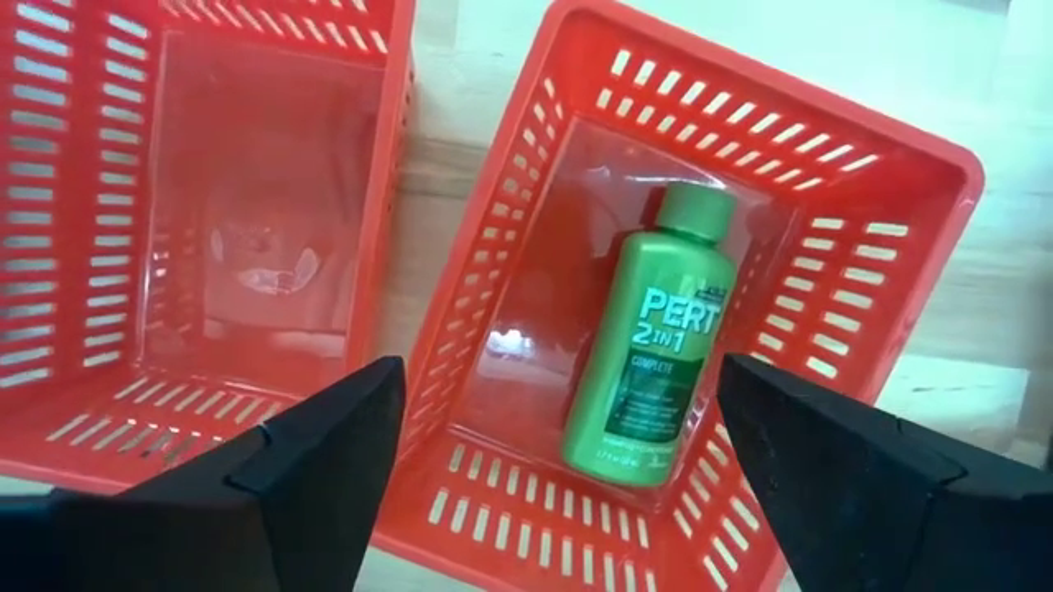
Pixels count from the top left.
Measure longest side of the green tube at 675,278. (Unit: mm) 97
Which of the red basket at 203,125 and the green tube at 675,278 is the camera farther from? red basket
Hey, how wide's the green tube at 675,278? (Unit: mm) 34
